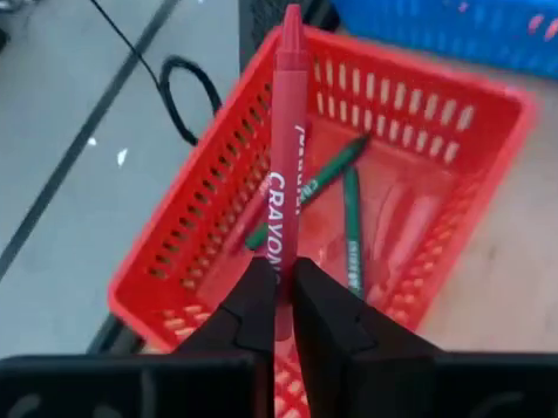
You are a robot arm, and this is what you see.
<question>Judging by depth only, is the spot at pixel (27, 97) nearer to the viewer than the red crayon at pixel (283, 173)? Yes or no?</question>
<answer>No.</answer>
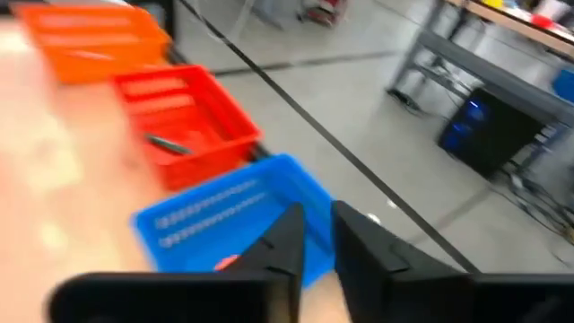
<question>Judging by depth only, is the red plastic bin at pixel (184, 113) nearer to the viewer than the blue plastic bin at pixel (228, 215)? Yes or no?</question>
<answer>No.</answer>
